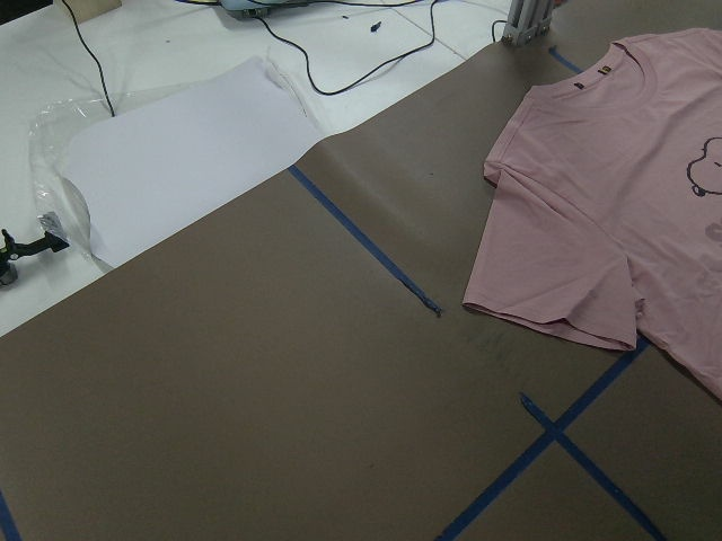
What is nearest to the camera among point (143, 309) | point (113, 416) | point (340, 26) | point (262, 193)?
point (113, 416)

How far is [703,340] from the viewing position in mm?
499

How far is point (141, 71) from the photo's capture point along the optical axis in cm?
86.8

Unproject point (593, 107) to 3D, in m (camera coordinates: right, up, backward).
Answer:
(0.295, 0.211, -0.666)

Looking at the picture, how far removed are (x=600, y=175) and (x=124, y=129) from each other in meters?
0.666

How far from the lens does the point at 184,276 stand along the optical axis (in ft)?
1.786

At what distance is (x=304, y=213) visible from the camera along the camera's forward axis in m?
0.585

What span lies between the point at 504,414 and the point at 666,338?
0.586 ft

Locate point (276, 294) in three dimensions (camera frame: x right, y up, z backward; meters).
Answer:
(-0.086, -0.021, -0.533)

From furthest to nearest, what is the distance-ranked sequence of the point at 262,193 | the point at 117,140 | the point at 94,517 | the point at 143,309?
the point at 117,140, the point at 262,193, the point at 143,309, the point at 94,517

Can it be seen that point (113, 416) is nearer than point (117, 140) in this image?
Yes

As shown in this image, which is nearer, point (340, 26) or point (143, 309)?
point (143, 309)

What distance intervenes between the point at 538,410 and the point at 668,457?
0.112 meters

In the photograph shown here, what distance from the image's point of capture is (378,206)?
1.929 ft

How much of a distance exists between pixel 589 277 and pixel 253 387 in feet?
1.152

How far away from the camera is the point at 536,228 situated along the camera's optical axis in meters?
0.571

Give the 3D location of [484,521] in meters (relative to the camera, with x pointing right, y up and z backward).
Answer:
(0.099, -0.200, -0.423)

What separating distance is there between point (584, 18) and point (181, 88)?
0.626m

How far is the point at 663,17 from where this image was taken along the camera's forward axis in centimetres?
76.2

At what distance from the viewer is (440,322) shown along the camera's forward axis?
0.514 metres

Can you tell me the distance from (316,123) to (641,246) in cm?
48.7

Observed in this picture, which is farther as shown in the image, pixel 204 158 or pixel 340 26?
pixel 340 26

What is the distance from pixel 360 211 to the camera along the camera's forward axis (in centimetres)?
58.5
